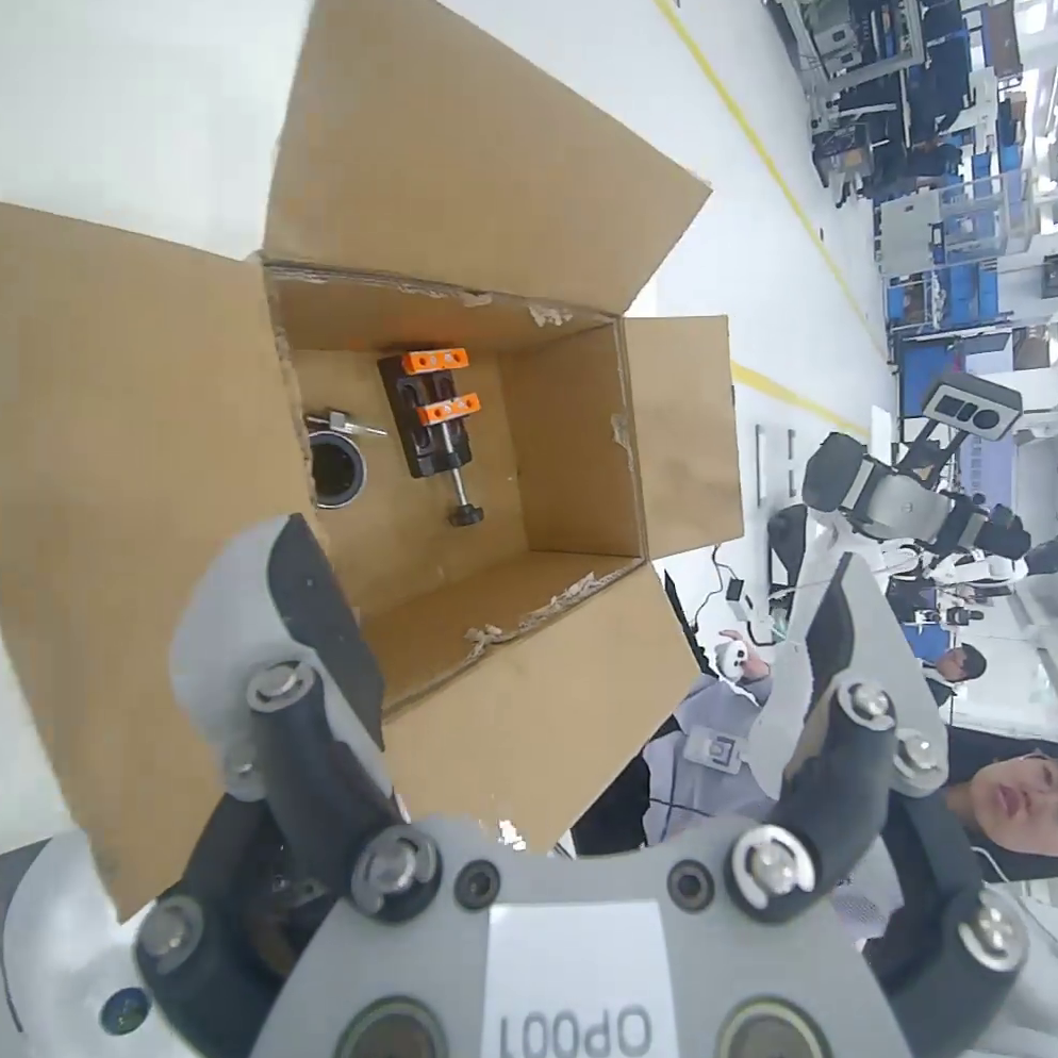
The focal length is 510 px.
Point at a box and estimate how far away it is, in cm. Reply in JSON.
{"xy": [464, 149], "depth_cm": 23.2}
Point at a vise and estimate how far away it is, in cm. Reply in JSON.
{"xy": [434, 426], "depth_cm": 45.2}
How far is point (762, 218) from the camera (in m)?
3.159
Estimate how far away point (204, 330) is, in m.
0.190
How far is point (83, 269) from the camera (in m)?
0.151
